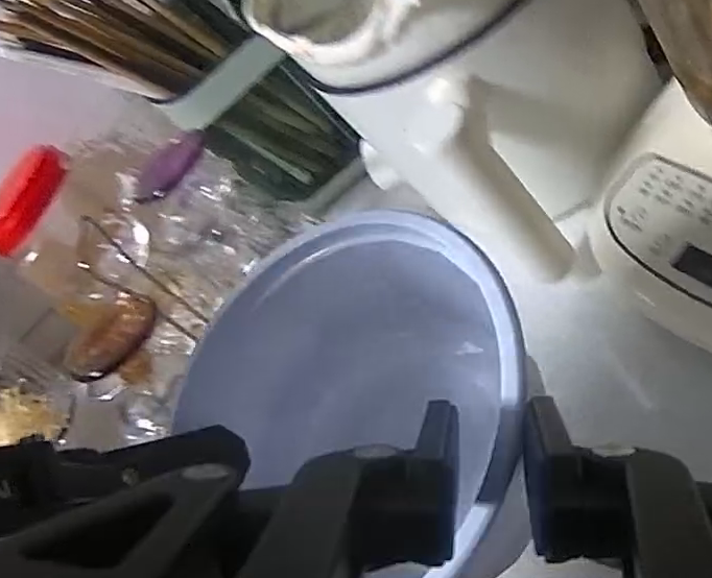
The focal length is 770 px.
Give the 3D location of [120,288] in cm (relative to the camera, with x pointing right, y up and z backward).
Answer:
(-13.0, -0.1, -41.2)

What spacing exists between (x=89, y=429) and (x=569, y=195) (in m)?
0.432

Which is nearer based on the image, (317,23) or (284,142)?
(317,23)

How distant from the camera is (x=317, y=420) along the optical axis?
0.703 ft

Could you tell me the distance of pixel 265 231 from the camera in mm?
413

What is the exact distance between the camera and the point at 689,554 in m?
0.069

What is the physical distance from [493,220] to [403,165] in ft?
0.302

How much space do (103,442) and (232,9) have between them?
0.340 m

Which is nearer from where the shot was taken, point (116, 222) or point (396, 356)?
point (396, 356)

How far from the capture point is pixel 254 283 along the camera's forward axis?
211mm

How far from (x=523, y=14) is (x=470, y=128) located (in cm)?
6.5

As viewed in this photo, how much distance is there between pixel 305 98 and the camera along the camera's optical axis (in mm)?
512

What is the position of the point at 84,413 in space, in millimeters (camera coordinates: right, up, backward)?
(-235, -108, -630)

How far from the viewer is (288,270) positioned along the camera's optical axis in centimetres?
20.9

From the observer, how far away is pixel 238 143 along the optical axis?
520mm

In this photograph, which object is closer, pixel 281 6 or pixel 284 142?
pixel 281 6

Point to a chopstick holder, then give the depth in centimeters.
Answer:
[233, 83], 48.3 centimeters

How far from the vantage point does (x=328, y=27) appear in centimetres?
33.1
